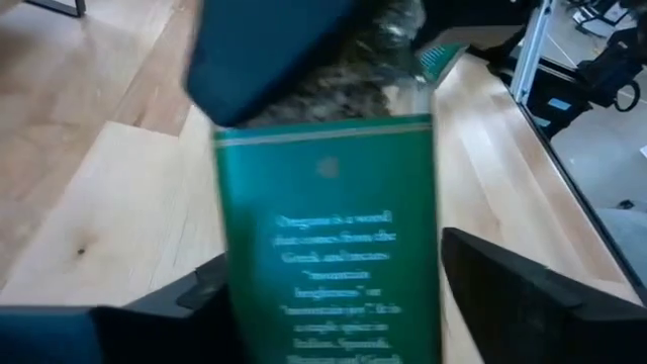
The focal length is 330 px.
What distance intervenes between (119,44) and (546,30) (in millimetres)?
544

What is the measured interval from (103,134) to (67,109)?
0.029 meters

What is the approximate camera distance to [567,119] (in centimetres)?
60.6

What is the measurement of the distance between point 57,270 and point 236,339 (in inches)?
5.18

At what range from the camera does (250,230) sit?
0.198 ft

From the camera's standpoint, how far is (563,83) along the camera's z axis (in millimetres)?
563

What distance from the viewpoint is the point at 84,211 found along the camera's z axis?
16.9 cm

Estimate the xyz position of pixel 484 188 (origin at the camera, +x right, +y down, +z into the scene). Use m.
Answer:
(0.153, 0.004, 0.313)

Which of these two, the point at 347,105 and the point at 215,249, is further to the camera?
the point at 215,249

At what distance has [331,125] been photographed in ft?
0.186

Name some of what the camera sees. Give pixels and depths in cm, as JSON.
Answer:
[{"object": "label", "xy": [243, 302], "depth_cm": 6.3}]

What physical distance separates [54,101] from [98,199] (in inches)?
3.18

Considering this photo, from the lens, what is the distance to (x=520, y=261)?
7.6cm

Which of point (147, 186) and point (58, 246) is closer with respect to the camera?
point (58, 246)

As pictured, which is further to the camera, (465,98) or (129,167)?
(465,98)

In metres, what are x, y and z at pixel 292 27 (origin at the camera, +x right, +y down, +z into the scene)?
(-0.005, -0.024, 0.050)

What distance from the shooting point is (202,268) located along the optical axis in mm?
75

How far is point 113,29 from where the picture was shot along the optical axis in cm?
26.2
